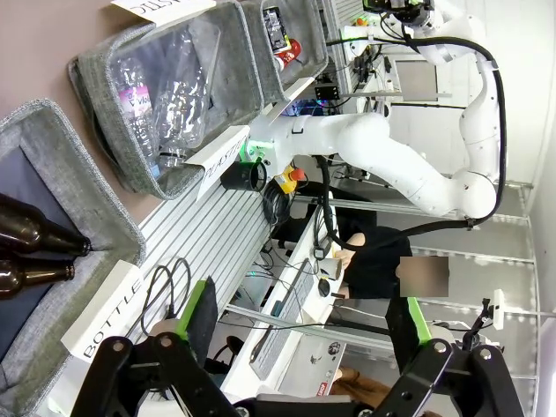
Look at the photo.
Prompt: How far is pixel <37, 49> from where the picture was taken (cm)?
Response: I'd say 29.3 centimetres.

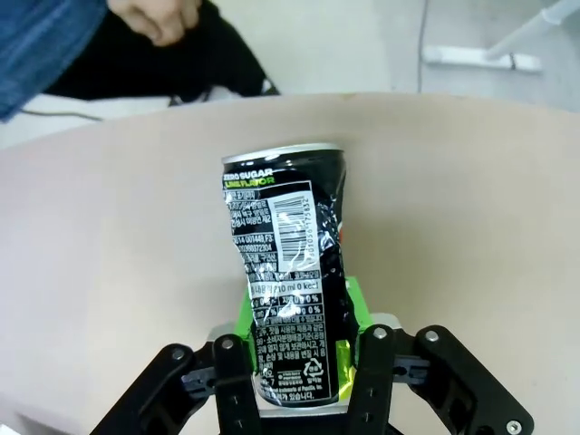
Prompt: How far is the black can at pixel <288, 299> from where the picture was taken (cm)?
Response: I'd say 11.3 centimetres.

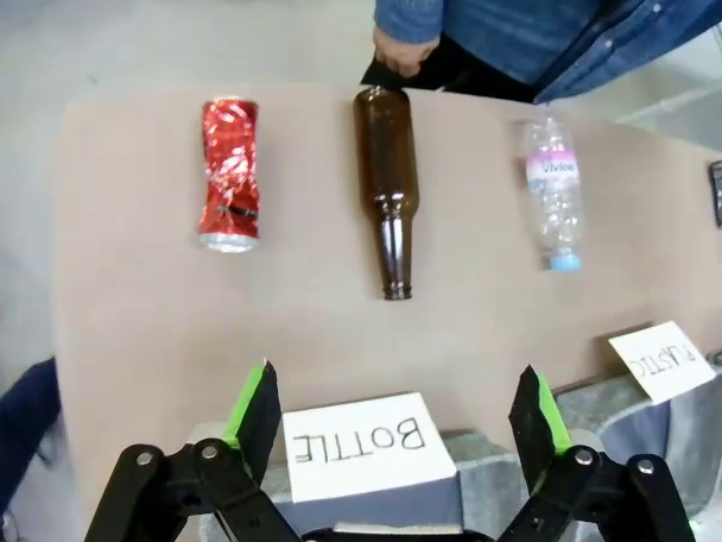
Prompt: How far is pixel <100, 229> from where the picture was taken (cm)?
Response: I'd say 31.1 centimetres.

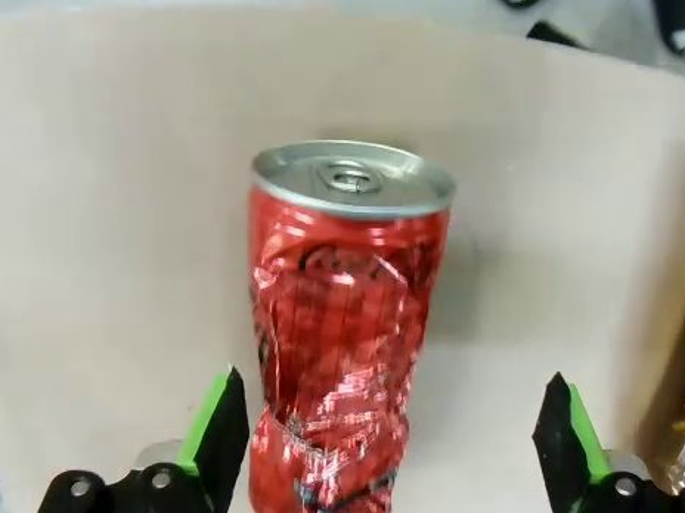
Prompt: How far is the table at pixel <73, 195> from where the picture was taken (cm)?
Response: I'd say 15.1 centimetres.

